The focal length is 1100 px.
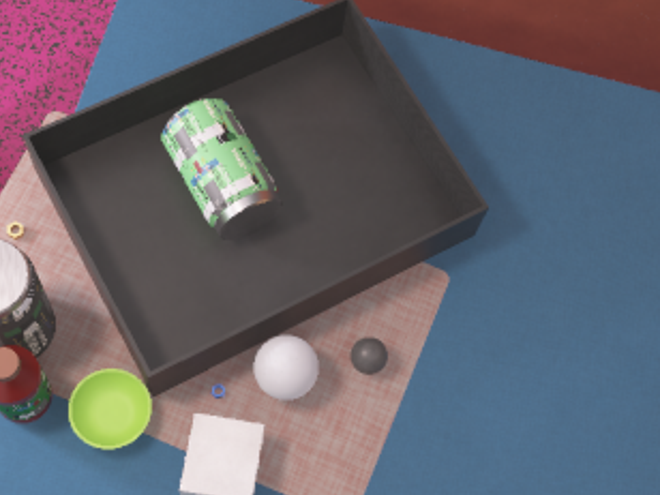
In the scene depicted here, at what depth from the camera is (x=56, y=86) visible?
2012mm

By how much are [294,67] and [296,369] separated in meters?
0.39

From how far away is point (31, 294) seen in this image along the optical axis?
3.375 feet

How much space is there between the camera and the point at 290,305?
1.11 metres

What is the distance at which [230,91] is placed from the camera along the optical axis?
1283mm

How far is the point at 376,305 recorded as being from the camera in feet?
3.94

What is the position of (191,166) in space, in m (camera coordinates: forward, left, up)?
(1.167, 0.147, 0.086)

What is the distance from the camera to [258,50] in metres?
1.25

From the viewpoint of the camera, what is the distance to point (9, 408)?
1057 millimetres

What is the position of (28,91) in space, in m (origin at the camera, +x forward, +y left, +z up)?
(2.003, 0.549, 0.285)

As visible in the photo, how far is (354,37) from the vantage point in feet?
4.24

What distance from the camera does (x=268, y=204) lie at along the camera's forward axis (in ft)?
3.81

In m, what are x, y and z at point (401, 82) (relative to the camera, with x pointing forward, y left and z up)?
(1.226, -0.079, 0.183)

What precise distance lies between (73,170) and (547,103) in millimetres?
559
